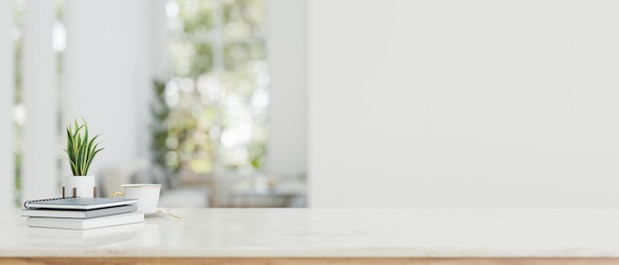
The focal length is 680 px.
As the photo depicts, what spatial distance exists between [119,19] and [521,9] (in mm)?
4848

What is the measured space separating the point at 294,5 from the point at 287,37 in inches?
15.5

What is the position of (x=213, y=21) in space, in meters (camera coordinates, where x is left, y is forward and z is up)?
(1.19, 8.38, 1.37)

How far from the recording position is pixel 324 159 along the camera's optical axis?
301 cm

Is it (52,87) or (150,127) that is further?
(150,127)

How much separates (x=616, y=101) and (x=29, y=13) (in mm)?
3691

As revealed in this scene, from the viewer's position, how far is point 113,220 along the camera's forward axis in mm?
1549

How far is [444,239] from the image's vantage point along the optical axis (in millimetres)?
1399

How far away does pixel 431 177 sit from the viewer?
9.84ft

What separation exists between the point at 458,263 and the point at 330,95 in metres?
1.73

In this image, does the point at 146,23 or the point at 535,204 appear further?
the point at 146,23

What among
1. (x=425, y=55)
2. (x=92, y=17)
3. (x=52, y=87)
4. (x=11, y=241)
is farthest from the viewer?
(x=92, y=17)

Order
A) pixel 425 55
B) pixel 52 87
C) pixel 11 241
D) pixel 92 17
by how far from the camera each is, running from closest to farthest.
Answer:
pixel 11 241 < pixel 425 55 < pixel 52 87 < pixel 92 17

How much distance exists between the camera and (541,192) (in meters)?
2.99

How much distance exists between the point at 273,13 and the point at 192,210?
6.53m

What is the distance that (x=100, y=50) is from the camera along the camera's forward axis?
20.1ft

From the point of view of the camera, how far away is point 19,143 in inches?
177

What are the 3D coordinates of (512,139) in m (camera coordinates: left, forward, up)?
(-0.89, 2.97, -0.03)

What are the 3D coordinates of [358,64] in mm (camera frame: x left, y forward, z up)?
(-216, 2992, 299)

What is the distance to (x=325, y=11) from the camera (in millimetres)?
3000

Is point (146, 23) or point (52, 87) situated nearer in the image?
point (52, 87)

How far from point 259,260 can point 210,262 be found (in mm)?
98

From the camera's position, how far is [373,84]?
2994mm
